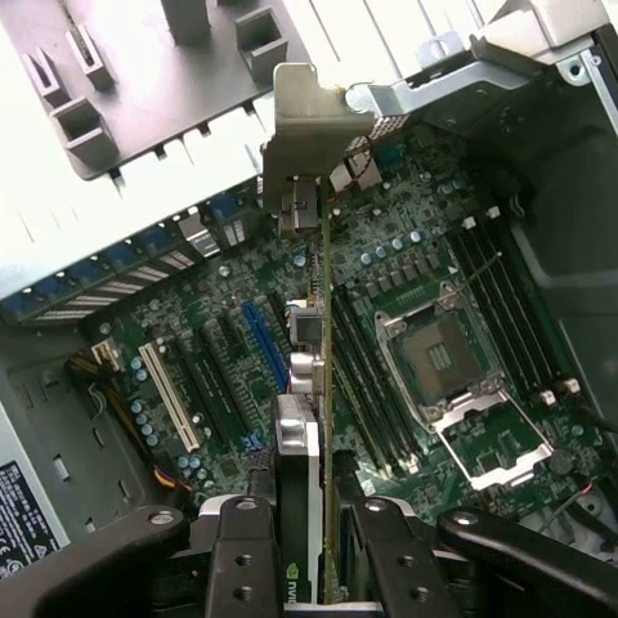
In the frame, the motherboard located at (457, 392) relative to the grey parts tray located at (128, 74) is on the right.
In this photo, the way the processor chip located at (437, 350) must go, left or right, to reach the grey parts tray located at (128, 74) is left.
Toward the grey parts tray located at (128, 74), the processor chip must move in the image in this vertical direction: up.
Vertical direction in the photo, the grey parts tray located at (128, 74) to the motherboard located at (457, 392): down.
